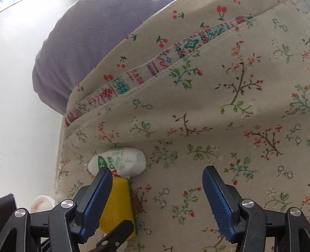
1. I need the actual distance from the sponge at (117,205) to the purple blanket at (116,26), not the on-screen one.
About 22.5 centimetres.
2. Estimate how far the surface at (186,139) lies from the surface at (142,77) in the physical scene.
Approximately 11.0 centimetres.
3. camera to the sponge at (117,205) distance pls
18.5 centimetres, roughly.
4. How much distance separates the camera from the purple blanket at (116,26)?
It's about 13.4 centimetres away.
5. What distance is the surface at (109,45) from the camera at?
It's 14.3 centimetres away.
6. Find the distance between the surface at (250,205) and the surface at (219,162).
I'd say 11.5 centimetres.
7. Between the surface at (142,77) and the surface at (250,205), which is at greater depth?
I think the surface at (142,77).
